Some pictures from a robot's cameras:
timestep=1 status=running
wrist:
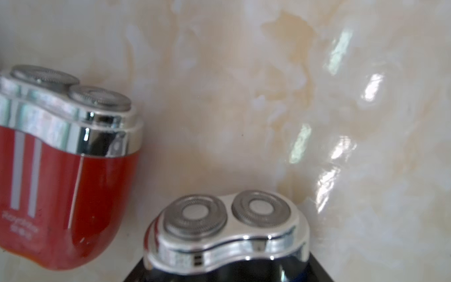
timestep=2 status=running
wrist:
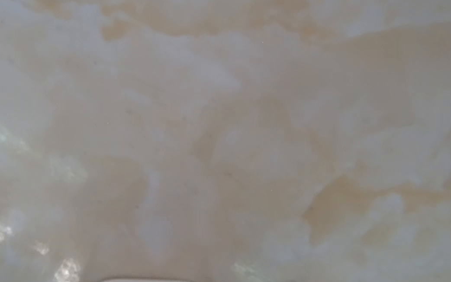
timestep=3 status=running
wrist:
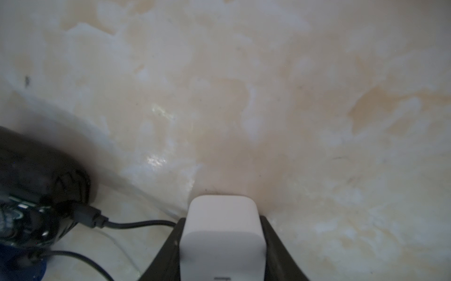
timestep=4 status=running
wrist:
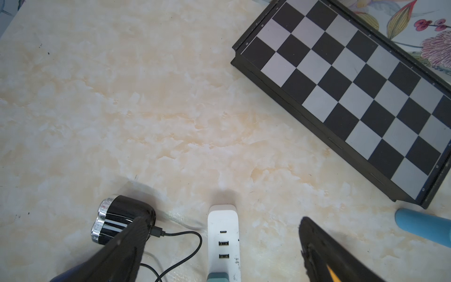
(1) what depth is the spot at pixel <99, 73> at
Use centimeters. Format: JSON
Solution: {"value_cm": 25.4}
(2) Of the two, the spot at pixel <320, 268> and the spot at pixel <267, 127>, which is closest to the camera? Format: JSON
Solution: {"value": "spot at pixel <320, 268>"}
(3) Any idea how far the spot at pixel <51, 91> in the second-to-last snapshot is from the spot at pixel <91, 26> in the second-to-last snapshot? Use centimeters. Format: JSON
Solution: {"value_cm": 4.2}
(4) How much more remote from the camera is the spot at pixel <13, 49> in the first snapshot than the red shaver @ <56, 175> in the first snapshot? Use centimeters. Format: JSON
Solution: {"value_cm": 2.7}
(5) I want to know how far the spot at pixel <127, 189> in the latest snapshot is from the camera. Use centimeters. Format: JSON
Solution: {"value_cm": 23.1}
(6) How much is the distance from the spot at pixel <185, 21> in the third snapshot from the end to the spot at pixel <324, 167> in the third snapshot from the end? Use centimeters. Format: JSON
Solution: {"value_cm": 5.3}
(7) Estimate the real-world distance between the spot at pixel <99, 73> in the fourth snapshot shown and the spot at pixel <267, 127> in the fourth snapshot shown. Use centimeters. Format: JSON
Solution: {"value_cm": 28.0}
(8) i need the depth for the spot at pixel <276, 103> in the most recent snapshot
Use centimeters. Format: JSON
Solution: {"value_cm": 25.1}
